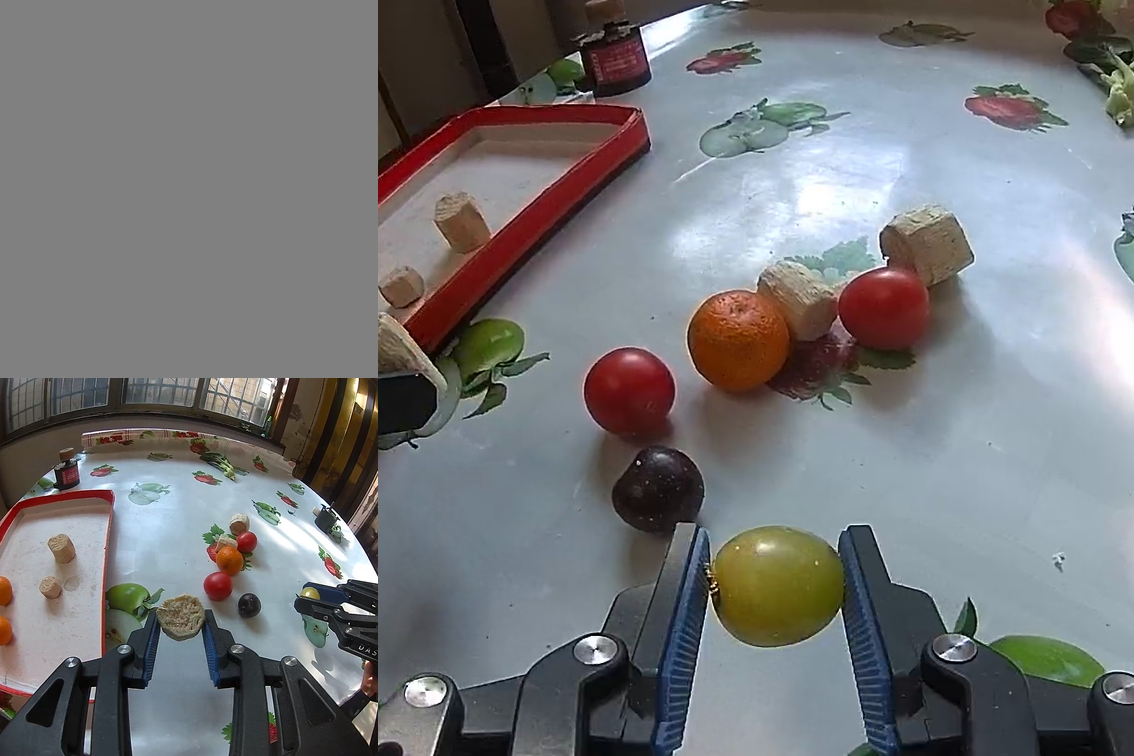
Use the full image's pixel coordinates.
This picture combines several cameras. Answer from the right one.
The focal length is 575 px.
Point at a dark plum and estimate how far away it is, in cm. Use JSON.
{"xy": [657, 490], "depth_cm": 16.8}
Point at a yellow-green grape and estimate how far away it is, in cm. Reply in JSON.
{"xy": [777, 585], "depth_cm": 10.5}
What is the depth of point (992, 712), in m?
0.062
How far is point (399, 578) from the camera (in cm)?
18.0
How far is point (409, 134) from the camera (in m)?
1.677
